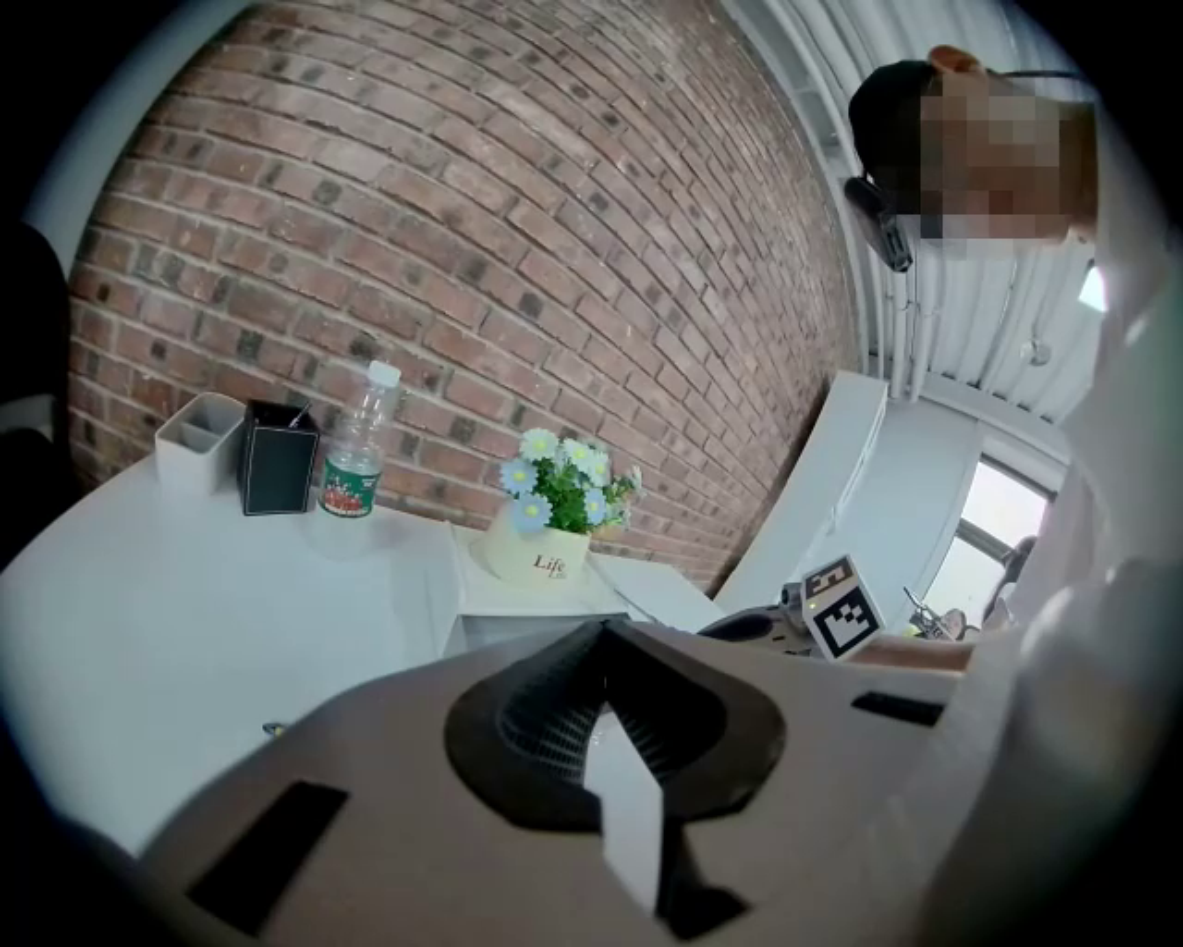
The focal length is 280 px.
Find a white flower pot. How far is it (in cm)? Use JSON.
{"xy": [548, 557], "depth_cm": 30.0}
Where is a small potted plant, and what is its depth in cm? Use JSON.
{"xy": [564, 491], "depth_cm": 28.7}
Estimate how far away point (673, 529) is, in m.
0.906
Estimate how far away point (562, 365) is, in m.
0.488
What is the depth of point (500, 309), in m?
0.391
